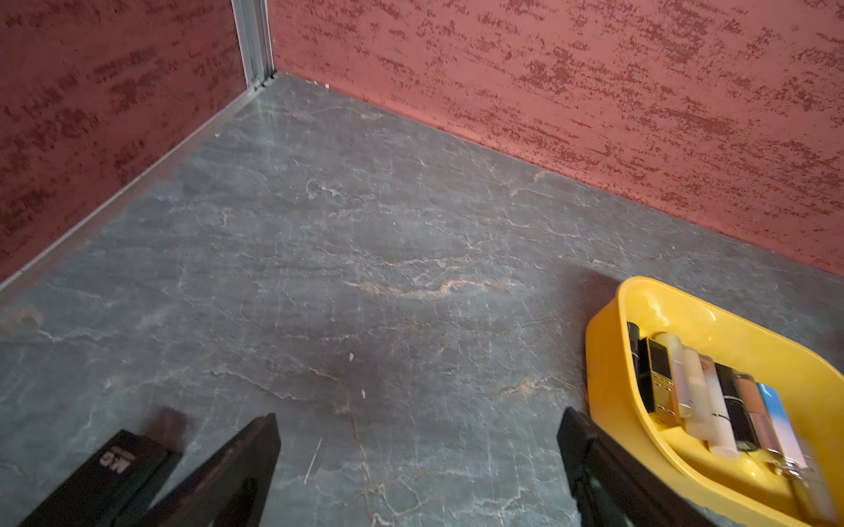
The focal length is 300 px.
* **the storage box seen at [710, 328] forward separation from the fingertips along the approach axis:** 17.4cm
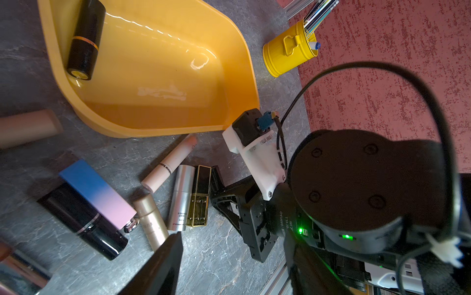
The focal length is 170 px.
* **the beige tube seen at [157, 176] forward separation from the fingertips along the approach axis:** 9.5cm
